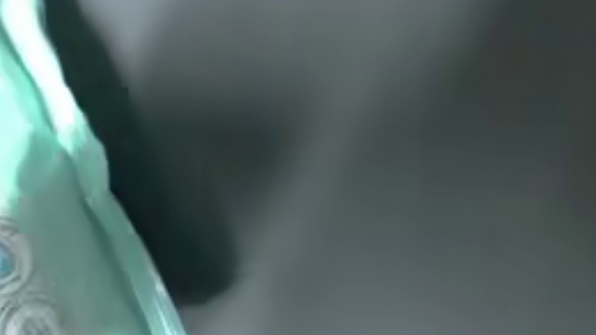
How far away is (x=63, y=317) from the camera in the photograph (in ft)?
0.43

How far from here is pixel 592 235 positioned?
16.6 centimetres

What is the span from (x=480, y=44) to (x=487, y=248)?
0.136ft

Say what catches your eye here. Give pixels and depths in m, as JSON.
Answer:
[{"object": "basket", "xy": [496, 102], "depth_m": 0.162}]

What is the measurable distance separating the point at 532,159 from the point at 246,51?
62 mm

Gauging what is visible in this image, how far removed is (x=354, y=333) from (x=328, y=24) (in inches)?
2.56

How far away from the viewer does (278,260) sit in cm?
16.0

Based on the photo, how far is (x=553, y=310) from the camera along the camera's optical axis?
0.17 m

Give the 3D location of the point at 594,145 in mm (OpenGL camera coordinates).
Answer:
(57, 4, -164)

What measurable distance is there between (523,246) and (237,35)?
0.07 metres

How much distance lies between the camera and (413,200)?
0.531ft

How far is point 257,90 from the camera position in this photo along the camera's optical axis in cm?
15.6

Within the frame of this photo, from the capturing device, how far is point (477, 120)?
0.16 meters

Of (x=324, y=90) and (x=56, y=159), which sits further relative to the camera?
(x=324, y=90)

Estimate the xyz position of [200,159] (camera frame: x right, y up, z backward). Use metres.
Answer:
(-0.021, 0.002, -0.156)

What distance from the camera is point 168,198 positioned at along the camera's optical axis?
15.6 cm
